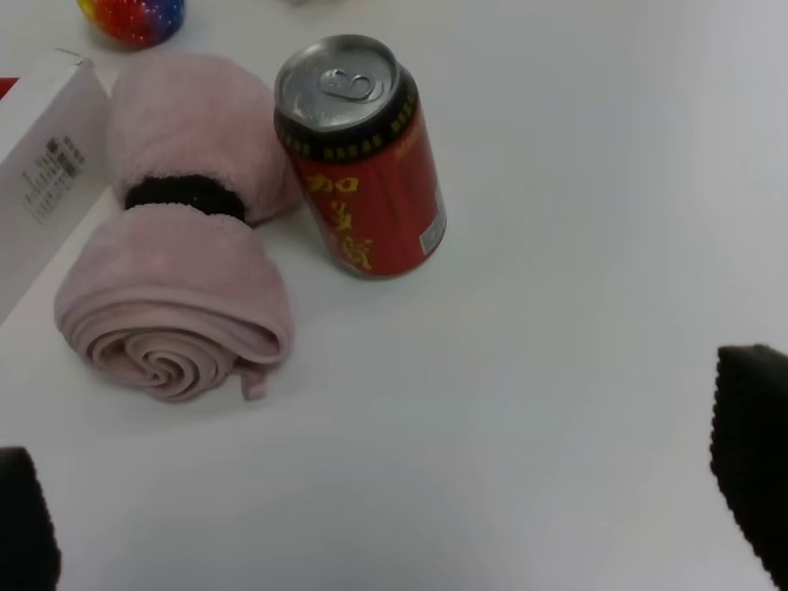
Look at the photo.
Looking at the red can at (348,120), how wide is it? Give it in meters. 0.053 m.
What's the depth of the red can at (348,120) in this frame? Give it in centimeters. 31.0 cm.
